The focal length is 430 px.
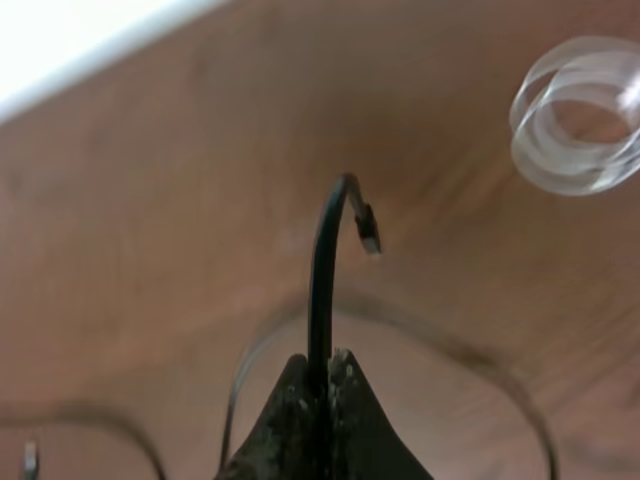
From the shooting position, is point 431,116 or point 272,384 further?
point 431,116

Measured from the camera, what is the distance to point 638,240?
13.19 inches

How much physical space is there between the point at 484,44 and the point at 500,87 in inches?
1.94

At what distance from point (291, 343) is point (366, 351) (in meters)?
0.063

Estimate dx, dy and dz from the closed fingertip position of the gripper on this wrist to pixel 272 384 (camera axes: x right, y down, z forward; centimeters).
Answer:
(-3.7, 8.5, 26.3)

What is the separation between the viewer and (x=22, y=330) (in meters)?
0.419

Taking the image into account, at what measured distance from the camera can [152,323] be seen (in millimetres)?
394

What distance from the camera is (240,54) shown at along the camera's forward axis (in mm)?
463

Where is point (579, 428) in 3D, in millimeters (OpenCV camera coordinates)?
(183, 133, 307)

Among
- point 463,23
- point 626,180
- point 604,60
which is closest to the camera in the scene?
point 626,180

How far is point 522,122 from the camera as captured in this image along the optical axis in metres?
0.380

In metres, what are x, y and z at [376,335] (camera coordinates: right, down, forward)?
(0.046, 0.077, 0.353)

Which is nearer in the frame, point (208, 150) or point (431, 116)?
point (431, 116)

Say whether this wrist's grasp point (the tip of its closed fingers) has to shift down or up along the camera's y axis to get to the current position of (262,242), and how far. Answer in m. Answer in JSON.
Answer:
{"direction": "up", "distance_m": 0.033}

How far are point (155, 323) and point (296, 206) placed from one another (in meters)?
0.169

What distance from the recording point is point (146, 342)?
390 millimetres

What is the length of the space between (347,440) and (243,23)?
1.643 feet

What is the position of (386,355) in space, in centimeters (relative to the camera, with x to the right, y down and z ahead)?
(5.3, 9.2, 34.7)

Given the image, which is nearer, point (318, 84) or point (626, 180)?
point (626, 180)

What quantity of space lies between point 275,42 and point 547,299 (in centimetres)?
36.2

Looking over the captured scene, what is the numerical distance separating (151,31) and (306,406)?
53.6cm

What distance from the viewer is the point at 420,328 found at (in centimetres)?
34.8

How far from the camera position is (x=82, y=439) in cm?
37.5

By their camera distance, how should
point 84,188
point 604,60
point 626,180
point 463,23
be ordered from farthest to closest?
1. point 84,188
2. point 463,23
3. point 604,60
4. point 626,180

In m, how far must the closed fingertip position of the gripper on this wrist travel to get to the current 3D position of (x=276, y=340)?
0.280

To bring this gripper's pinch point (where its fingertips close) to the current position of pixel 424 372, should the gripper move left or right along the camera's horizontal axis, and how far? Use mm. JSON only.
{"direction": "right", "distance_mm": 83}

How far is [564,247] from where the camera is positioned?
0.344 m
